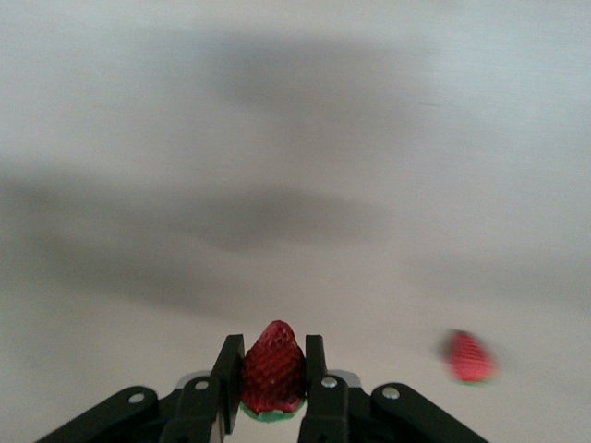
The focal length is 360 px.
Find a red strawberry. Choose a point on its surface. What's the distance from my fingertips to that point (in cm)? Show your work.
Where the fingertips would meet: pixel (274, 352), depth ≈ 16.4 cm
Red strawberry: pixel (273, 366), depth ≈ 13.8 cm
Ahead = object depth − fingertip depth = 13.8 − 16.4 = -2.6 cm
Right of the fingertips ≈ 0.2 cm
Down from the fingertips ≈ -0.4 cm
Distance = √(ahead² + right² + down²) = √((-2.6)² + 0.2² + (-0.4)²) = 2.6 cm
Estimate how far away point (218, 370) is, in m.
0.128
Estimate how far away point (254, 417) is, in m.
0.139
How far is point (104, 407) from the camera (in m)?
0.104
